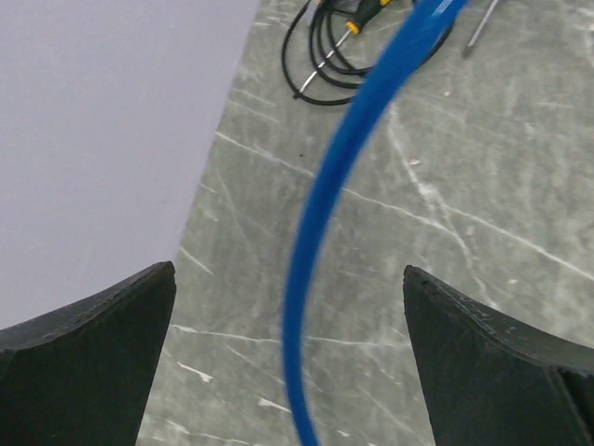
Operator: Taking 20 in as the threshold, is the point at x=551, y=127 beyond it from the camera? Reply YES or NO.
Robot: NO
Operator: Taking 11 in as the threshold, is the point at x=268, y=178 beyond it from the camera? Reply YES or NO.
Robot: YES
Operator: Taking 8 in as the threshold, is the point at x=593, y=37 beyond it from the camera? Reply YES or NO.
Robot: YES
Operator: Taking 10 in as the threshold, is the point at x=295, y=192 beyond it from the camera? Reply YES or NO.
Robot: YES
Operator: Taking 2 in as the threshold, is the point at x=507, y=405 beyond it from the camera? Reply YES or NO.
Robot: YES
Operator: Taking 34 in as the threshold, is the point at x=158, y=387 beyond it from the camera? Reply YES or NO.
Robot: NO
